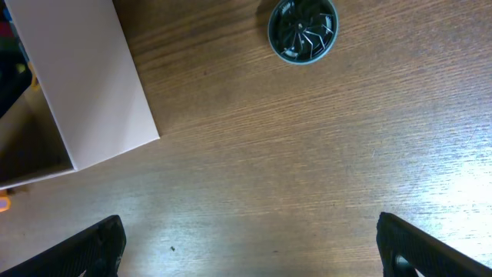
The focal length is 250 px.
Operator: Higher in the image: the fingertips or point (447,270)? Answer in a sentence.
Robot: The fingertips are higher in the image.
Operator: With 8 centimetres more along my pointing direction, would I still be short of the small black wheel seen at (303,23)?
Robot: Yep.
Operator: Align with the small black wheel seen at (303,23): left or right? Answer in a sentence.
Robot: Relative to the gripper, the small black wheel seen at (303,23) is on the right.
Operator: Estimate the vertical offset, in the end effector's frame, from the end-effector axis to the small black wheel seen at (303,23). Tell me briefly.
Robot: You'd move 7.2 centimetres up.
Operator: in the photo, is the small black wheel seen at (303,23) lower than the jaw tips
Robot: Nope.
